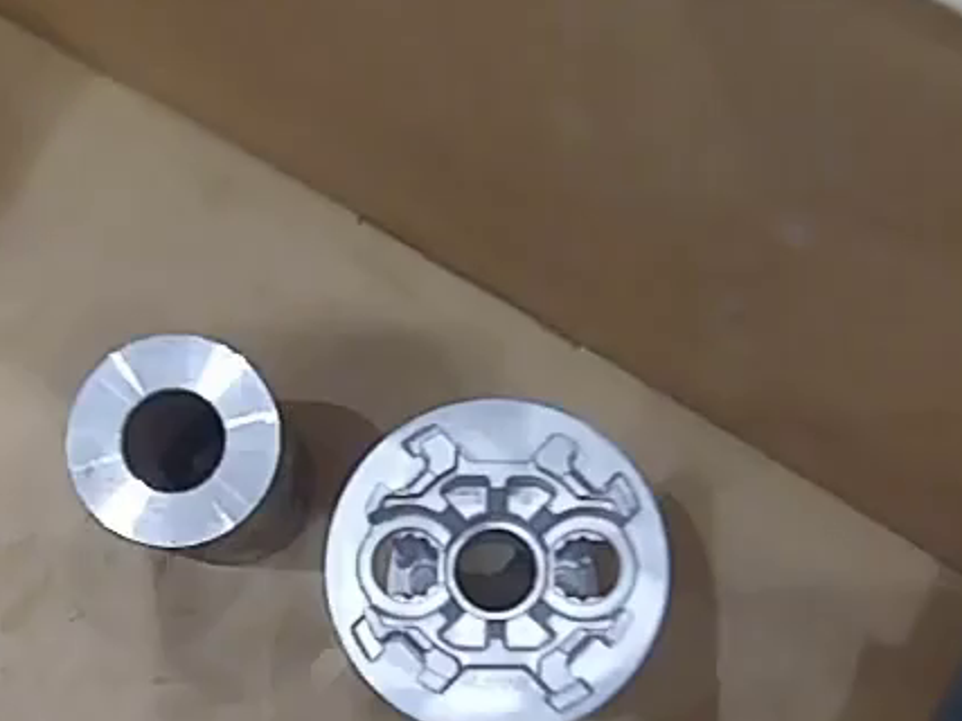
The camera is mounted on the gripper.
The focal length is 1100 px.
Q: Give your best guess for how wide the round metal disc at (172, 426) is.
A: Around 3.9 cm across.
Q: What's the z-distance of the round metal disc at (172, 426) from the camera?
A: The camera is 20.3 cm from the round metal disc at (172, 426).
